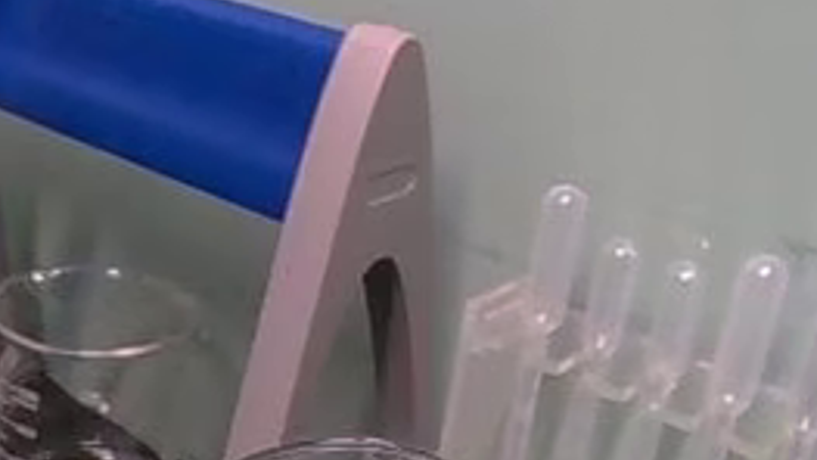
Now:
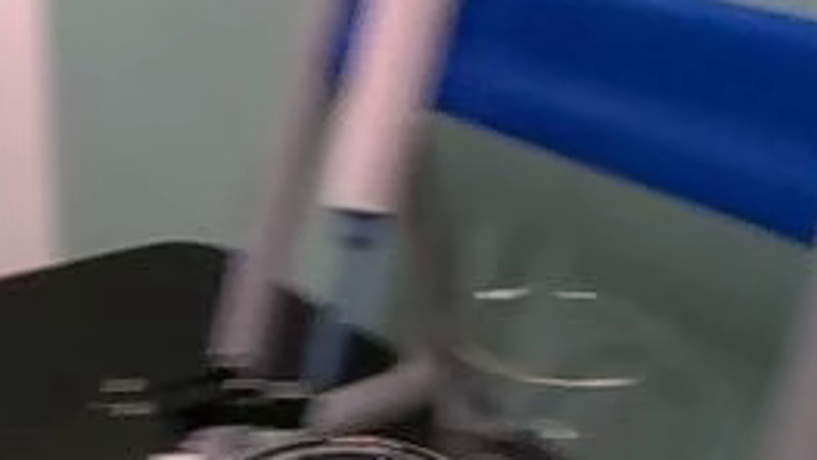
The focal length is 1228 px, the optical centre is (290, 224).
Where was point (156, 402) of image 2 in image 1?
out of view
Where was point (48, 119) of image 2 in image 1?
out of view
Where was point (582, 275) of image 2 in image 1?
[141, 257]
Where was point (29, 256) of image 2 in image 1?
out of view
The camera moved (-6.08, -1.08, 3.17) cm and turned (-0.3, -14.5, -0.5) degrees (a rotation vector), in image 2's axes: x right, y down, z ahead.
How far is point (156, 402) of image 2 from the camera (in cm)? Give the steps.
Match in image 1: out of view, so can't triangulate
Estimated depth ≈ 40.4 cm
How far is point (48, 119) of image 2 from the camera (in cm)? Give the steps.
Match in image 1: out of view, so can't triangulate
Estimated depth ≈ 111.6 cm
